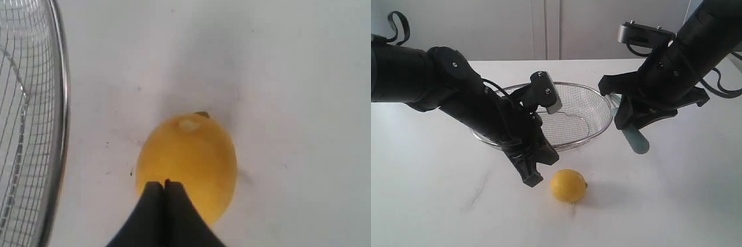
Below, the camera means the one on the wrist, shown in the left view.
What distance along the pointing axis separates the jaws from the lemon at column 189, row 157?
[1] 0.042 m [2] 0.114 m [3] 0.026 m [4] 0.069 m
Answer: [1] 0.042 m
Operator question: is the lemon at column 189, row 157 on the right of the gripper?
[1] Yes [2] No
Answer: [1] Yes
